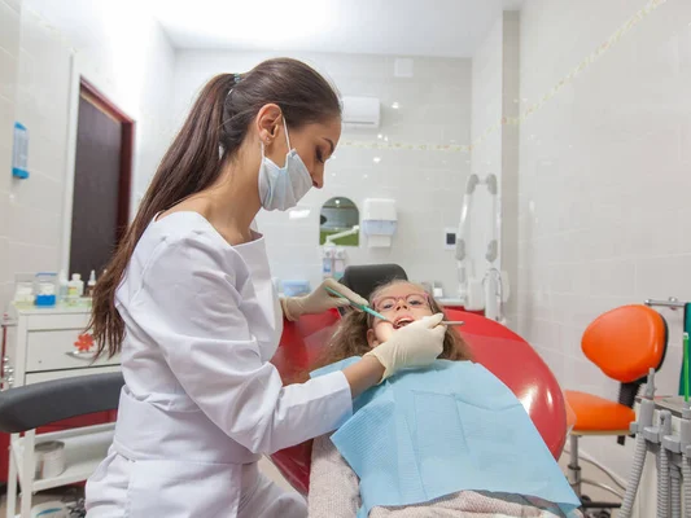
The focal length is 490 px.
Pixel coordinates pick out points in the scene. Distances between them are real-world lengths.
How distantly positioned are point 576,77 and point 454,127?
1.50 metres

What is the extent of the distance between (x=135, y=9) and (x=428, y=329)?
11.3ft

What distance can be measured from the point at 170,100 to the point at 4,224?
98.4 inches

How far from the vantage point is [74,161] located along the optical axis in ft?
9.24

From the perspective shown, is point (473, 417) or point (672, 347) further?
point (672, 347)

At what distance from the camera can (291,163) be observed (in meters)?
1.08

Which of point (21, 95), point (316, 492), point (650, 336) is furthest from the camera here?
point (21, 95)

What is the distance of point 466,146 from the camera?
14.0 feet

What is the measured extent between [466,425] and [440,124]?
11.7 feet

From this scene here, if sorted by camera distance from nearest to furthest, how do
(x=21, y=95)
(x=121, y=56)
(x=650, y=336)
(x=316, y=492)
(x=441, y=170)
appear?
(x=316, y=492)
(x=650, y=336)
(x=21, y=95)
(x=121, y=56)
(x=441, y=170)

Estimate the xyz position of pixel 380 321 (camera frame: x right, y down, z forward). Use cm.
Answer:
(10, 18, 143)

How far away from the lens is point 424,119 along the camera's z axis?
14.0 ft

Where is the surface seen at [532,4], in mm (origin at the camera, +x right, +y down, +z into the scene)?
(1315, -1794, 3443)

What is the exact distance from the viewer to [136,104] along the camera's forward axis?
11.8ft

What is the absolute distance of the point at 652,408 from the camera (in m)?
1.30

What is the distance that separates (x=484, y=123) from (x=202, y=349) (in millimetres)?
3673

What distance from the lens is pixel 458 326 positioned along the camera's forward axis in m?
1.53

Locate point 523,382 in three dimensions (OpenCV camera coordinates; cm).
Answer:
(49, 34, 134)

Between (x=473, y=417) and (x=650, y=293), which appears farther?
(x=650, y=293)

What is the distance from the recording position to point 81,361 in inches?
86.0

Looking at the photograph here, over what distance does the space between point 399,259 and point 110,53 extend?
2.61 m

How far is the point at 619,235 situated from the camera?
238 centimetres

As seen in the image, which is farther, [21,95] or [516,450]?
[21,95]
